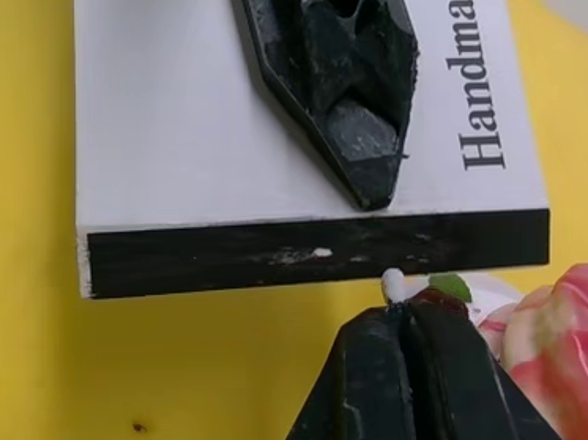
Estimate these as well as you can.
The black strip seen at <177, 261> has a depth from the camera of 10.1 cm.
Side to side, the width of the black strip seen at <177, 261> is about 1.1 cm.
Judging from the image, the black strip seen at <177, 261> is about 8.3 cm long.
